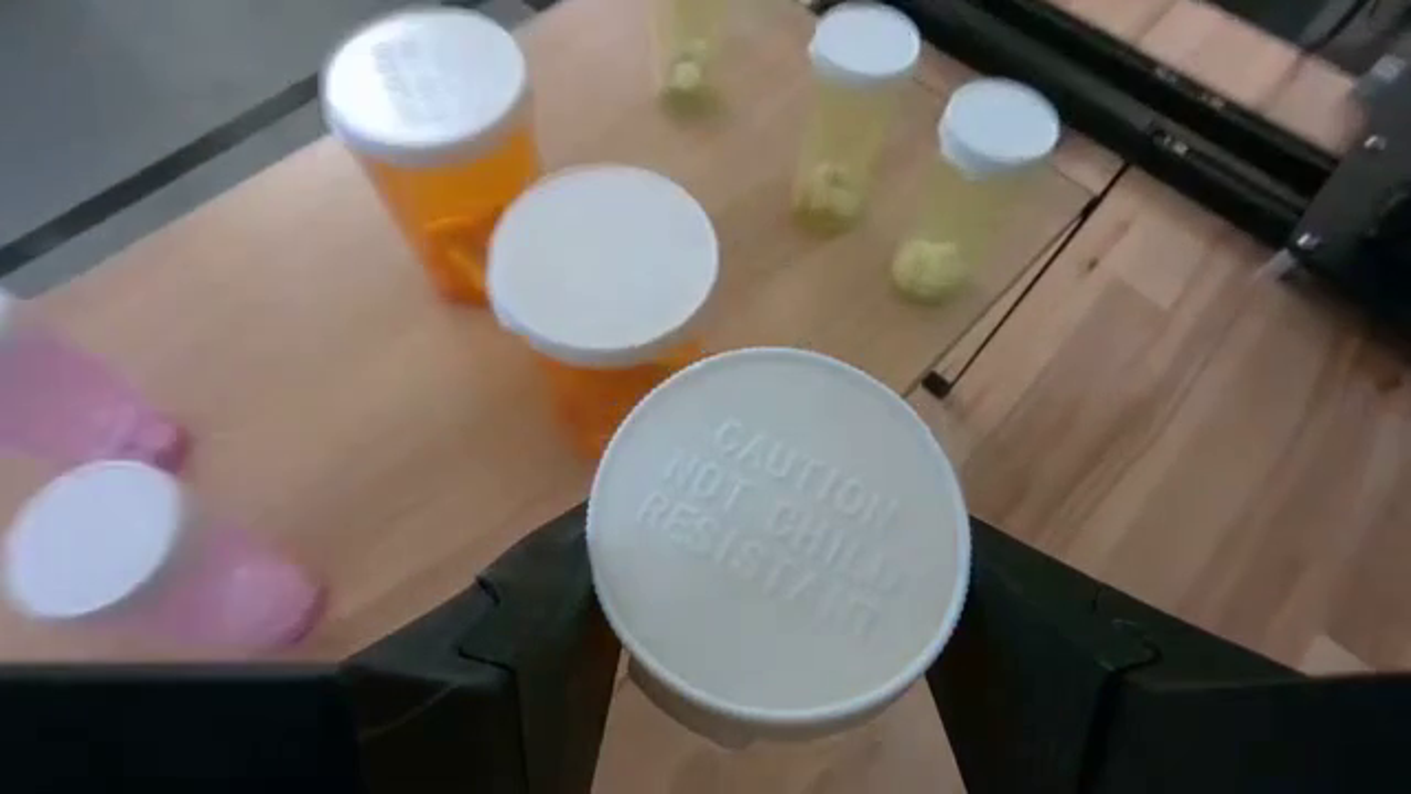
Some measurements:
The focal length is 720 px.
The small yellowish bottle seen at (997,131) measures 2.4cm across.
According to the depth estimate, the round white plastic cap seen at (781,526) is 8.3cm from the camera.
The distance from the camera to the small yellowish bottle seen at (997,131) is 16.4cm.
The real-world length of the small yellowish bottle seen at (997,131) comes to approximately 6.4cm.
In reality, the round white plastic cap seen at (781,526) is 4.4cm wide.
